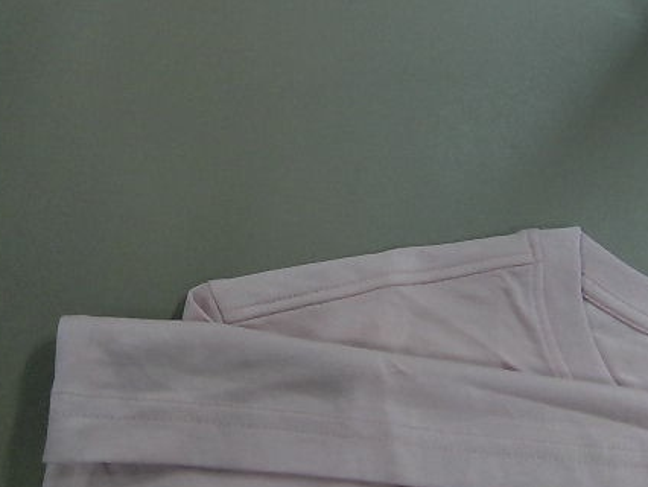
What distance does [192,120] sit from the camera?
278mm

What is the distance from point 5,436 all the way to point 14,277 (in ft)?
0.171

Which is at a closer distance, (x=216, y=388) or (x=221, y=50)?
(x=216, y=388)

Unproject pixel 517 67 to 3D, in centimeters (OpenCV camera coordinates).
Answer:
(9.0, -8.1, 32.6)

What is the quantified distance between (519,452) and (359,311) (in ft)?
0.245

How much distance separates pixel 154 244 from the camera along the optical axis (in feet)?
0.838

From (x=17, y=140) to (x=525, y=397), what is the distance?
0.209 m

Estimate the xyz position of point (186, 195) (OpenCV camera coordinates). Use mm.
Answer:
(-52, -18, 265)

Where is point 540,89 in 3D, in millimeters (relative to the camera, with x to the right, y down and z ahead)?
(99, -71, 324)

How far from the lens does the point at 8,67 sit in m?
0.269

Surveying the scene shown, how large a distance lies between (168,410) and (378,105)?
15.1 centimetres

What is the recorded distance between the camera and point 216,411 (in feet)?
0.775

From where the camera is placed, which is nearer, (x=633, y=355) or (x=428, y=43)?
(x=633, y=355)

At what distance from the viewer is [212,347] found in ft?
0.798

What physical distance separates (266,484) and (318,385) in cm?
3.7

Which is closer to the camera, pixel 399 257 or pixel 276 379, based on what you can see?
pixel 276 379

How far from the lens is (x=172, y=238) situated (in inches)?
10.15

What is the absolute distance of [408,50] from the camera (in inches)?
12.41

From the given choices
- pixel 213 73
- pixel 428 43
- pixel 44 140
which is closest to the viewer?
pixel 44 140

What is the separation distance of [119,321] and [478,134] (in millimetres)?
168

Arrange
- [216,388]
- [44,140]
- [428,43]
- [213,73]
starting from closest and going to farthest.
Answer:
[216,388] < [44,140] < [213,73] < [428,43]

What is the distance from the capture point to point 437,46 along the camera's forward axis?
1.050 ft

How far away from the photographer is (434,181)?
0.957ft
